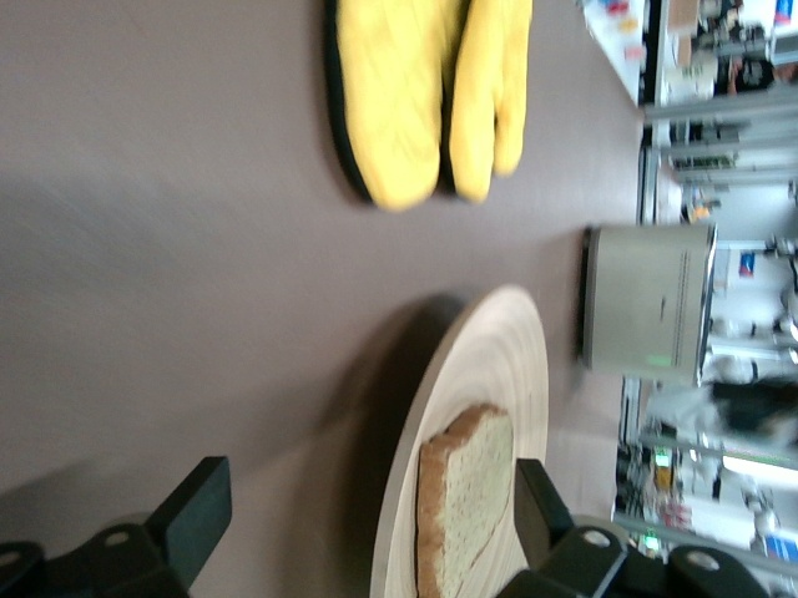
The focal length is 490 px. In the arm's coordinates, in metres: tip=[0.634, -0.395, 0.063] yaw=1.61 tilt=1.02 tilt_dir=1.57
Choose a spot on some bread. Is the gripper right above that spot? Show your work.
Bread: pixel (466, 461)
Where the gripper would land: (239, 447)
Gap right in the picture ≈ 0.133 m
Gap up in the picture ≈ -0.050 m
Picture right, in the arm's axes = (cos(yaw), sin(yaw)) = (cos(1.61), sin(1.61)) = (-0.039, 0.999)
Picture up, in the arm's axes = (-sin(yaw), cos(yaw)) = (-0.999, -0.039)
Move = gap right · picture right + gap up · picture up = 0.133 · (-0.039, 0.999) + (-0.050) · (-0.999, -0.039) = (0.045, 0.135) m
Goal = tip + move = (0.634, -0.395) + (0.045, 0.135) = (0.679, -0.260) m
Distance to move = √(0.045² + 0.135²) = 0.142 m
Lined up (within 0.02 m)? 0.142 ≥ 0.02, so no
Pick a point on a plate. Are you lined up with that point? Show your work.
Plate: pixel (489, 360)
Where the gripper would land: (239, 447)
Gap right in the picture ≈ 0.194 m
Gap up in the picture ≈ -0.002 m
Picture right, in the arm's axes = (cos(yaw), sin(yaw)) = (cos(1.61), sin(1.61)) = (-0.039, 0.999)
Picture up, in the arm's axes = (-sin(yaw), cos(yaw)) = (-0.999, -0.039)
Move = gap right · picture right + gap up · picture up = 0.194 · (-0.039, 0.999) + (-0.002) · (-0.999, -0.039) = (-0.006, 0.194) m
Goal = tip + move = (0.634, -0.395) + (-0.006, 0.194) = (0.628, -0.201) m
Distance to move = √((-0.006)² + 0.194²) = 0.194 m
Lined up (within 0.02 m)? 0.194 ≥ 0.02, so no
